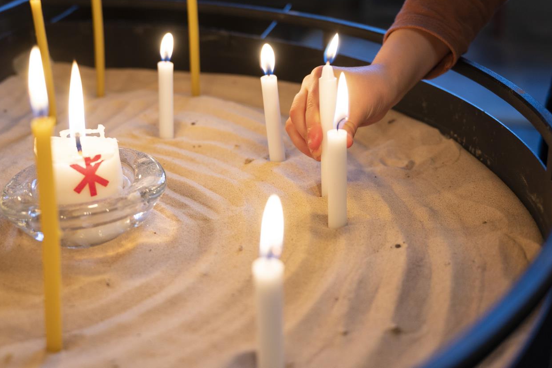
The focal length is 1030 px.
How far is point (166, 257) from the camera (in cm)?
64.2
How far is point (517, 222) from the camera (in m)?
0.672
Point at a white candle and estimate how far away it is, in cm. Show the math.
Pixel: (326, 104)
Opposite edges: (322, 195), (337, 33)
Size in the image = sqrt((337 - 322)**2 + (195 - 33)**2) = 163 px
True size ~ 10.7 cm
Distance from the camera = focal length * true size / size in the image = 1030 * 10.7 / 163 = 67.6 cm
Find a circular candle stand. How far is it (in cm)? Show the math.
Pixel: (95, 212)
Opposite edges: (5, 216), (163, 191)
Size in the image = sqrt((163 - 5)**2 + (216 - 191)**2) = 160 px
True size ~ 9.9 cm
Distance from the camera = focal length * true size / size in the image = 1030 * 9.9 / 160 = 63.7 cm
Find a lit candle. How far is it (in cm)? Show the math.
Pixel: (45, 200)
Opposite edges: (37, 46), (57, 350)
Size in the image = sqrt((57 - 37)**2 + (350 - 46)**2) = 305 px
True size ~ 15.9 cm
Distance from the camera = focal length * true size / size in the image = 1030 * 15.9 / 305 = 53.7 cm
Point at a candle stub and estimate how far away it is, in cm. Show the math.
Pixel: (337, 158)
Opposite edges: (335, 227), (342, 73)
Size in the image = sqrt((342 - 335)**2 + (227 - 73)**2) = 154 px
True size ~ 9.6 cm
Distance from the camera = focal length * true size / size in the image = 1030 * 9.6 / 154 = 64.2 cm
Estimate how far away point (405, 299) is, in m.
0.601
